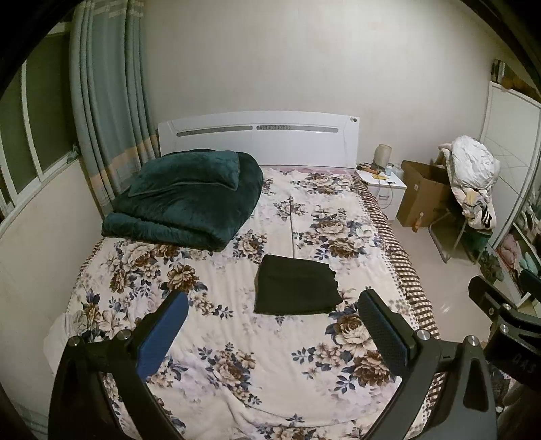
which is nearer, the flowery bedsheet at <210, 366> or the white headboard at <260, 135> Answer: flowery bedsheet
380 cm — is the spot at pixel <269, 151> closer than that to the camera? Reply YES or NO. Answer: YES
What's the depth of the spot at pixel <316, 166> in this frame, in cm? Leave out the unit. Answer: 168.2
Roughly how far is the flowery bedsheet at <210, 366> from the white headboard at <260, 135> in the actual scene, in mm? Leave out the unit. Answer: 1585
